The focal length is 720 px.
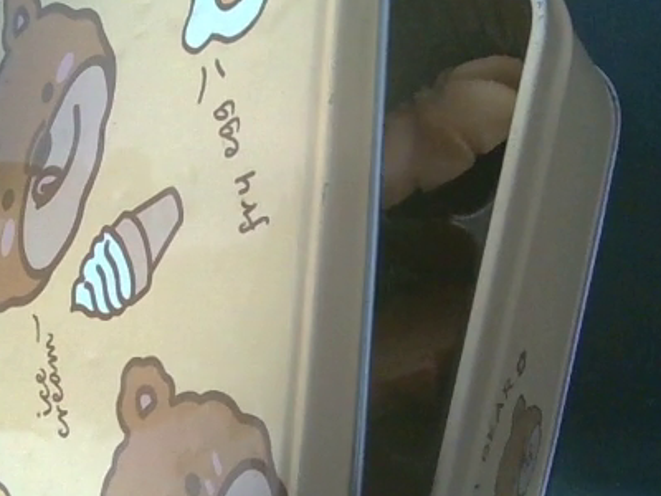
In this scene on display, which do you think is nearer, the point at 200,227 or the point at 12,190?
the point at 200,227

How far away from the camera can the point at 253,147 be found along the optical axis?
4.73 inches

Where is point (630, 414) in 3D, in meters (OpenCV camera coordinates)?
(0.061, 0.034, 0.151)

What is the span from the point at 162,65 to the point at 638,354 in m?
0.11

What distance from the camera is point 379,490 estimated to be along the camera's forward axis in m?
0.13

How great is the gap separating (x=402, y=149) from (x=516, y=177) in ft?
0.13

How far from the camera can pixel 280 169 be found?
0.380ft

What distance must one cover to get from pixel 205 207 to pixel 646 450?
0.329 ft

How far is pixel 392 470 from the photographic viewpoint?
130 mm

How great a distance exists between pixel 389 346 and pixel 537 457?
1.48 inches

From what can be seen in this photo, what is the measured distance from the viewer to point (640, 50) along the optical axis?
16.3 cm

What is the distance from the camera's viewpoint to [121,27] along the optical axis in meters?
0.15

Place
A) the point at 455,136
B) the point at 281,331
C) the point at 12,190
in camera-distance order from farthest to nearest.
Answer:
the point at 12,190
the point at 455,136
the point at 281,331

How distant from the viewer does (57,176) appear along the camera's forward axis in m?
0.16

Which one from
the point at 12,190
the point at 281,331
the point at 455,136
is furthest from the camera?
the point at 12,190

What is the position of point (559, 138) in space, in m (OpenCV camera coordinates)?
(0.038, -0.018, 0.128)

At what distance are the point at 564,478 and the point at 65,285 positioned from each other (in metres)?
0.11

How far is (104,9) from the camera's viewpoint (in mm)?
157

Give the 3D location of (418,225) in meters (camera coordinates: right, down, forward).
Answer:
(0.017, -0.004, 0.148)

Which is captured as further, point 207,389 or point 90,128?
point 90,128

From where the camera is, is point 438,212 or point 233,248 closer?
point 233,248

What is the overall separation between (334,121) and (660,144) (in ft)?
0.27

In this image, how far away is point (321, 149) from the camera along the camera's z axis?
11.2 centimetres
